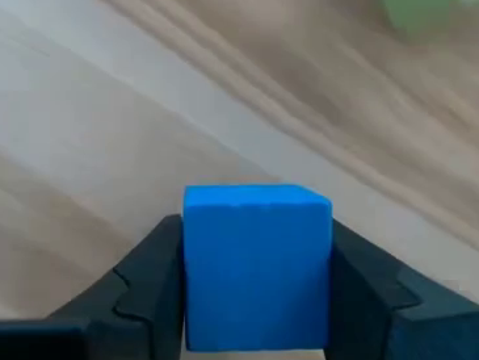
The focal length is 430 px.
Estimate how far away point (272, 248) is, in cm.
8.3
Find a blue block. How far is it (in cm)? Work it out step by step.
Pixel: (256, 229)
Edges: (185, 268), (328, 268)
Size in the image = 328 - 185 = 143 px
Real size ≈ 2.8 cm
Distance = focal length * real size / size in the image = 430 * 2.8 / 143 = 8.4 cm
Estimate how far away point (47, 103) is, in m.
0.12
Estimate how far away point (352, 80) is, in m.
0.12
